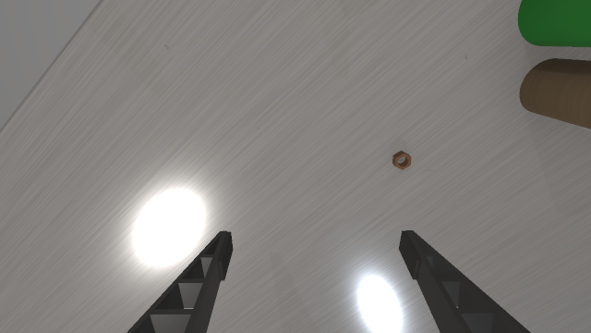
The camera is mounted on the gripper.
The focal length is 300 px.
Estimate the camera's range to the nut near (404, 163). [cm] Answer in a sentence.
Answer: The scene depth at the nut near (404, 163) is 18 cm.
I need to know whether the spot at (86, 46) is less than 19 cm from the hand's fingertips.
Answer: Yes
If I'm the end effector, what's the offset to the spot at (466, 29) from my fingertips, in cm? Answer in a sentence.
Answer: For the tool tip to get to the spot at (466, 29), move it 8 cm to the right, 10 cm up and 5 cm forward.
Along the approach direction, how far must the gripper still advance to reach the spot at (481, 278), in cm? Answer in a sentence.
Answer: Projected onto the approach axis, the distance from the fingertips to the spot at (481, 278) comes to 5 cm.
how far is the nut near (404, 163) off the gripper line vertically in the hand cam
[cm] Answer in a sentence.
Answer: Looking through the wrist camera, the vertical separation between the gripper's forward line and the nut near (404, 163) is 2 cm up.
